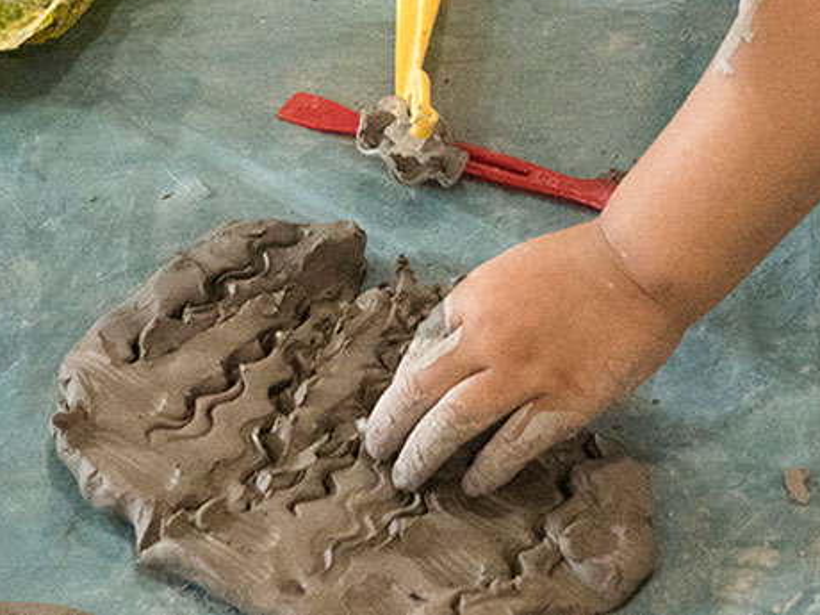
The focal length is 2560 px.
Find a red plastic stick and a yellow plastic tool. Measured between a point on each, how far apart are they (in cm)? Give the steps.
Red plastic stick: at (476, 157), depth ≈ 83.7 cm
Yellow plastic tool: at (421, 2), depth ≈ 87.7 cm
Difference across the image ≈ 5.6 cm
Depth difference = 87.7 - 83.7 = 4.0 cm
Straight-line distance = sqrt(difference across the image^2 + depth difference^2) = sqrt(5.6^2 + 4.0^2) = 6.9 cm
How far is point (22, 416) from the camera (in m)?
0.76
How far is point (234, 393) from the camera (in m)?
0.74
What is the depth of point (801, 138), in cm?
68.8
